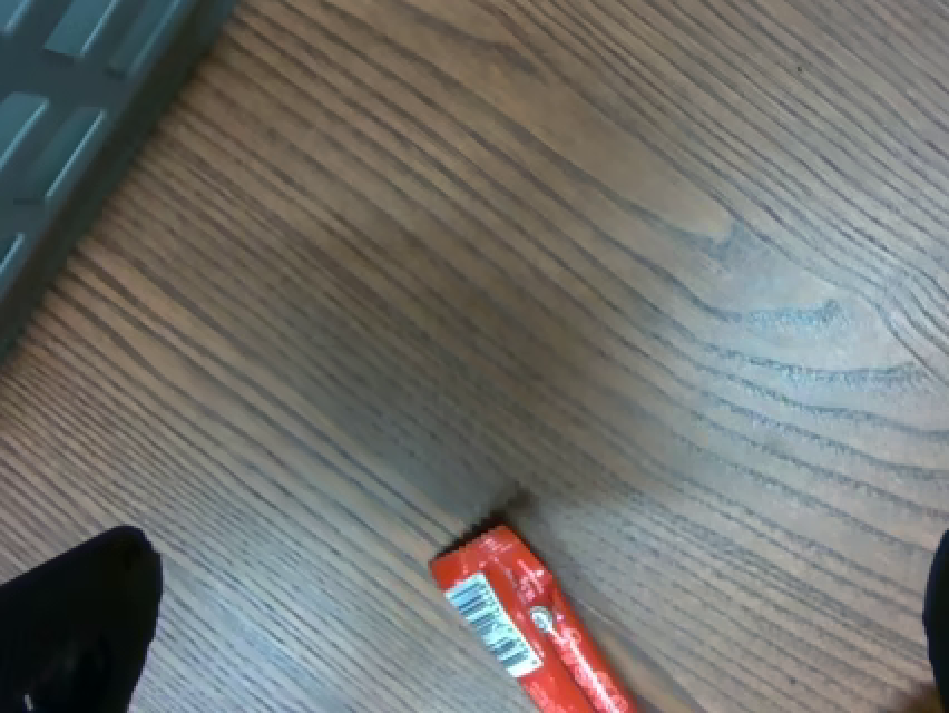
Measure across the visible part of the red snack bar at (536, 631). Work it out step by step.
Real size ≈ 2.7 cm
Edges: (500, 661), (568, 607)
Apparent size = √((568 − 500)² + (661 − 607)²) = 87 px
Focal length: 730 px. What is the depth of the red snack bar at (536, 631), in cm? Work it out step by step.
Distance = focal length × real size / apparent size = 730 × 2.7 / 87 = 22.7 cm
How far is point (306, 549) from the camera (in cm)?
22.7
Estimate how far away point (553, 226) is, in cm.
21.5
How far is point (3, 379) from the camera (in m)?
0.227
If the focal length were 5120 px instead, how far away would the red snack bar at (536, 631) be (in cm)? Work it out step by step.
Distance = focal length × real size / apparent size = 5120 × 2.7 / 87 = 158.9 cm
